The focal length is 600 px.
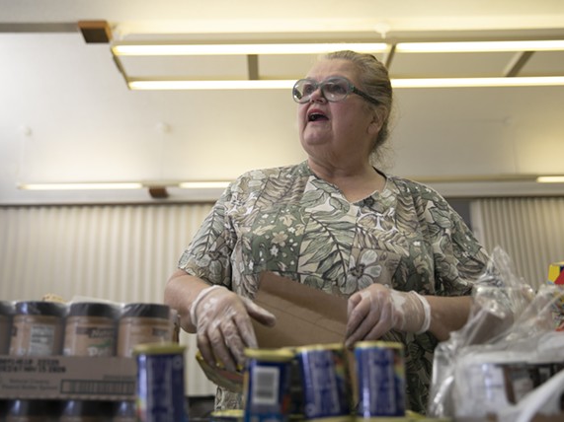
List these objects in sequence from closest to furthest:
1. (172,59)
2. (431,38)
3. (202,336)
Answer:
(202,336) → (431,38) → (172,59)

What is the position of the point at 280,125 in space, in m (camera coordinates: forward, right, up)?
(7.54, -0.03, 1.07)

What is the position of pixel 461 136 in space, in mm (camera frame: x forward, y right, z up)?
(7638, 2267, 940)

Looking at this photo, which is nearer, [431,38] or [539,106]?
[431,38]

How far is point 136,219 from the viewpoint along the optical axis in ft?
27.3

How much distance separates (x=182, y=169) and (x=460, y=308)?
6.66 meters

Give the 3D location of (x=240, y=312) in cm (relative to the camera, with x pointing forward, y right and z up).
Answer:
(126, -9, -21)

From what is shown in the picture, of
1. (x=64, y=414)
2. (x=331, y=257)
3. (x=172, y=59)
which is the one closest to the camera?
(x=64, y=414)

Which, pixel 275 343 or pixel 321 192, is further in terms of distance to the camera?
pixel 321 192

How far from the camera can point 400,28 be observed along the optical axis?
422 centimetres

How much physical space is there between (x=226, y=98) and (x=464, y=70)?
8.85 feet

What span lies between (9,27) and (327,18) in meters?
2.18

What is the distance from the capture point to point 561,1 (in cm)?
403

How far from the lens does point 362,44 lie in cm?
362

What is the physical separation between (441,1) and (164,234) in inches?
207

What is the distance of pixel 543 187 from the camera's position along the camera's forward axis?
8332mm

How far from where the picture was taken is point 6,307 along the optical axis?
1078 mm

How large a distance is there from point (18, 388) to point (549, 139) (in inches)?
305

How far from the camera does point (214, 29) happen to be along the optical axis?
3912mm

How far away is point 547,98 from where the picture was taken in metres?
7.10

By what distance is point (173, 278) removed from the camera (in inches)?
62.4

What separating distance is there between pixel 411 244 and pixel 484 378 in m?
0.72

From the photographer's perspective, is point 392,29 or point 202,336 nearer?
point 202,336
